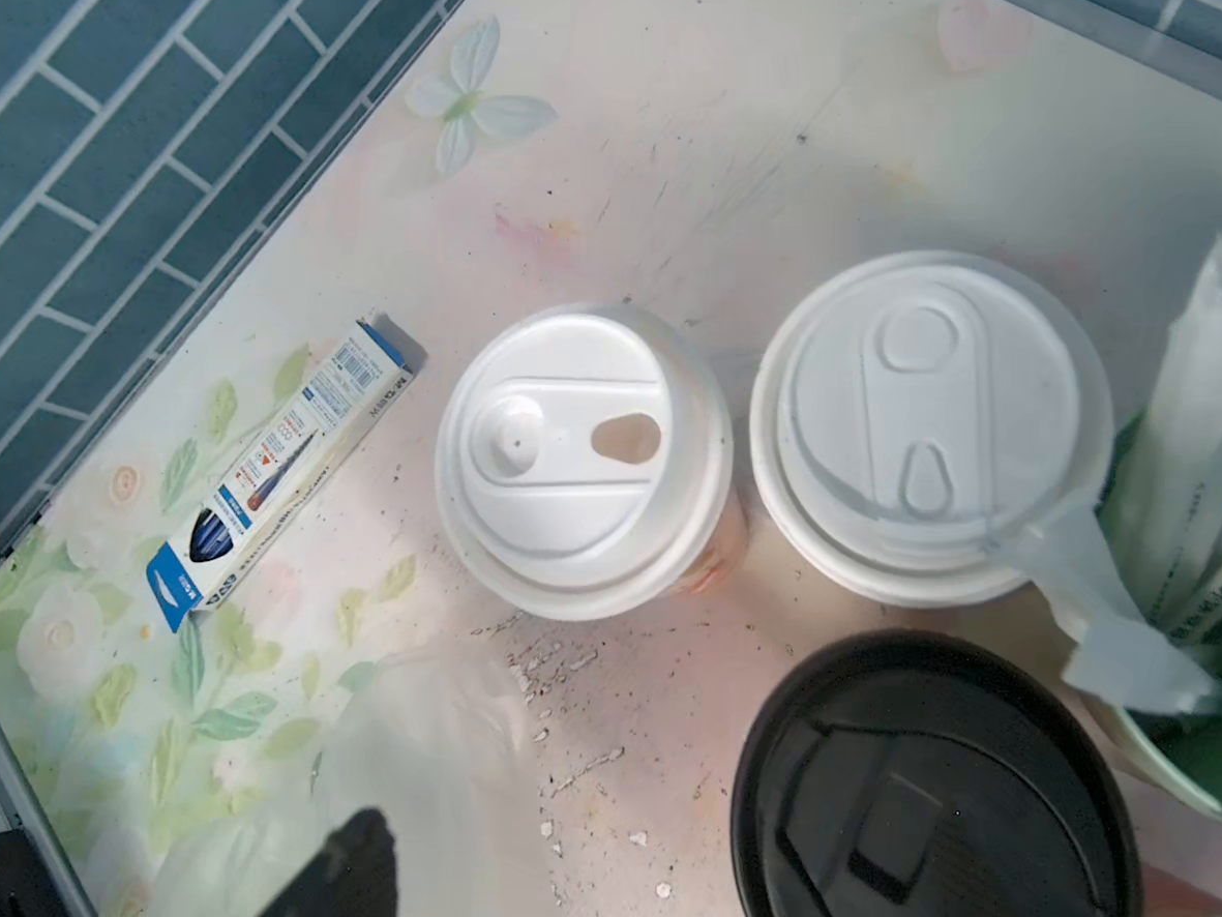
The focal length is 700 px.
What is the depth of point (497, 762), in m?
0.36
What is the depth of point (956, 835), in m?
0.09
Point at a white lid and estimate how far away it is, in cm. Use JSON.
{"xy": [577, 530], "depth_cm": 19.4}
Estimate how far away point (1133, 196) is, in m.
0.36
